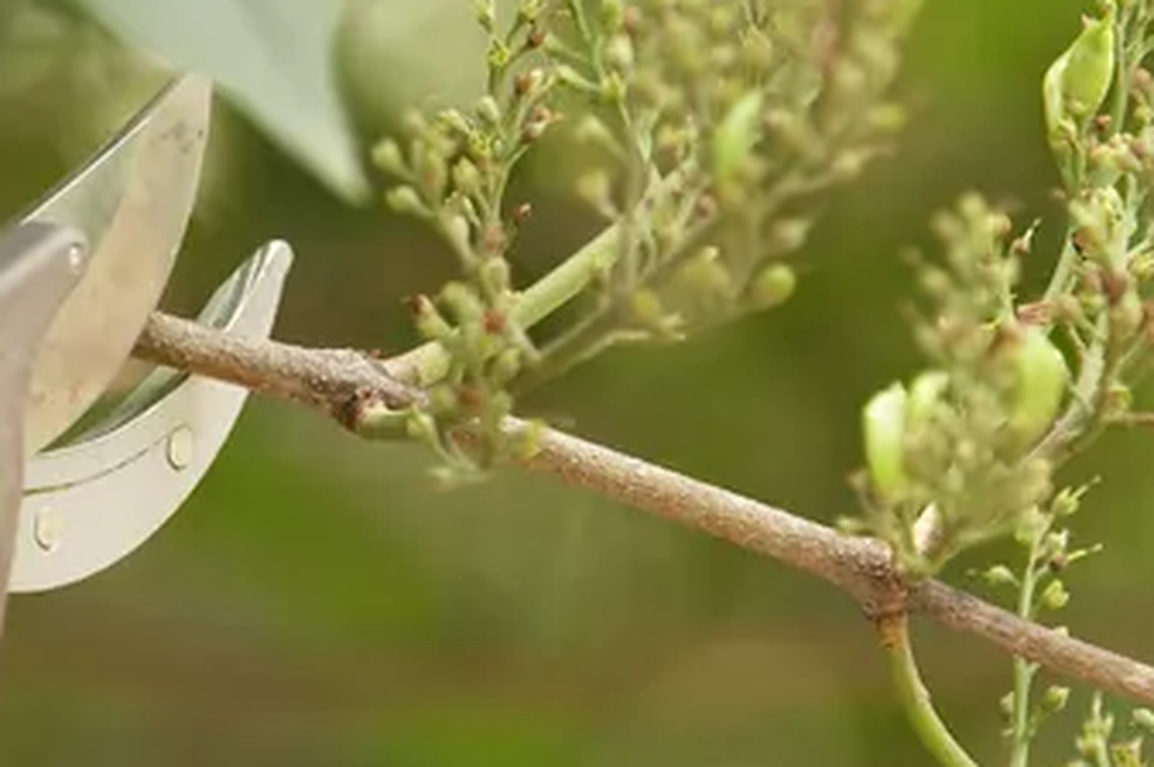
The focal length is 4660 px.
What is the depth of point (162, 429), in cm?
61.9
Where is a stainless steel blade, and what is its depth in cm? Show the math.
Location: (114, 255)
Endpoints: (22, 450), (207, 83)
Apparent size = √((207 - 22)² + (450 - 83)²) = 411 px
True size ≈ 5.2 cm
Distance = focal length × true size / apparent size = 4660 × 5.2 / 411 = 59.0 cm
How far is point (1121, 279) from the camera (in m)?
0.575
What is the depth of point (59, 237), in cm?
57.6
